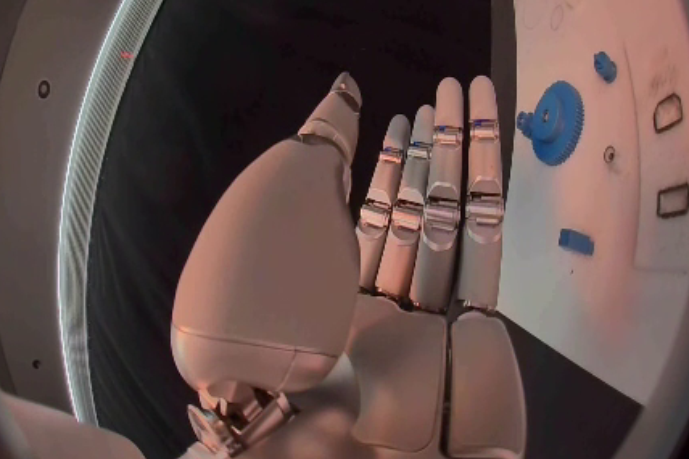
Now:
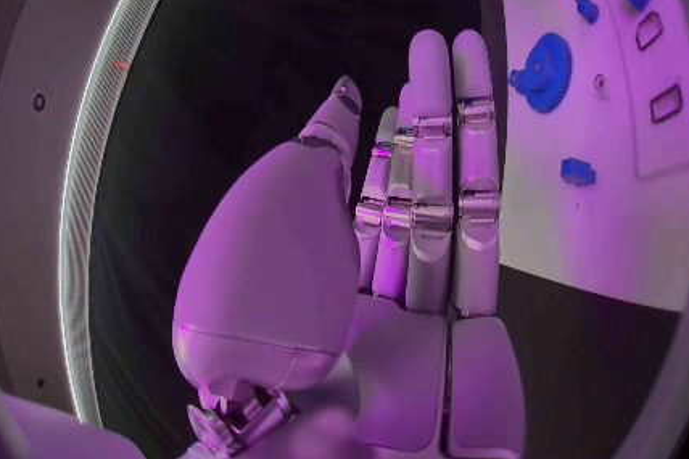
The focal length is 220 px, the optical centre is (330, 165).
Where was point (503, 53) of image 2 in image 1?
[512, 86]
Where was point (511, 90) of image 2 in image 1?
[517, 132]
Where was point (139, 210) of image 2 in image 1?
[141, 203]
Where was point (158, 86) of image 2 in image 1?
[163, 80]
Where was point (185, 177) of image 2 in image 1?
[188, 175]
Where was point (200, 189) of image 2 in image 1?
[202, 188]
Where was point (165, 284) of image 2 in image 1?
[164, 278]
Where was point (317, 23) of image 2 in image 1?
[325, 28]
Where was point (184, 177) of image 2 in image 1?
[186, 175]
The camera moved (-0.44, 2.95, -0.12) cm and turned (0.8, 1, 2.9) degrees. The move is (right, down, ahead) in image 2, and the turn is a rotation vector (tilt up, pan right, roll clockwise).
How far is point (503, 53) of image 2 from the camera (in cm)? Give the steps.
In image 1: (512, 86)
Lens distortion: too large to triangulate
Depth ≈ 22.9 cm
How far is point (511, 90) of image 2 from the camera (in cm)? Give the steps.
In image 1: (517, 132)
Lens distortion: too large to triangulate
Depth ≈ 21.0 cm
